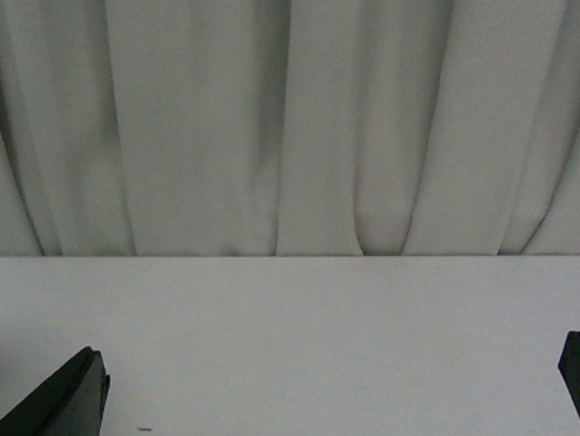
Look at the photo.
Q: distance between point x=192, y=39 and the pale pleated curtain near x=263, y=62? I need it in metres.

0.061 m

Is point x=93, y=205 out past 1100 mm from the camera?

No

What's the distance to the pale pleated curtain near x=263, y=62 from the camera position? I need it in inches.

18.3 in

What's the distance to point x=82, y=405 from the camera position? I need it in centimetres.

8.7 cm

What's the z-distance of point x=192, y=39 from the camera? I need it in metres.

0.440 m

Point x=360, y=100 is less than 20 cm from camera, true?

No

